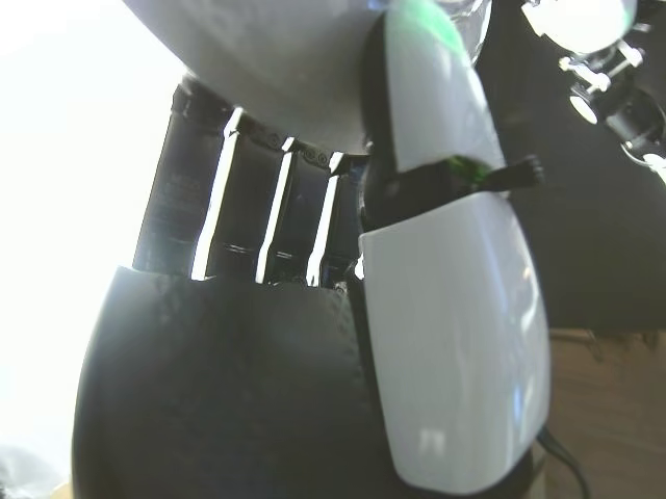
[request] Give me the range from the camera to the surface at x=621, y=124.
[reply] 18.3 inches
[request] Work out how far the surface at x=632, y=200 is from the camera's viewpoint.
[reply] 35.9 inches
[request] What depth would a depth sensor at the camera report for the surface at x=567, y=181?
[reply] 37.6 inches
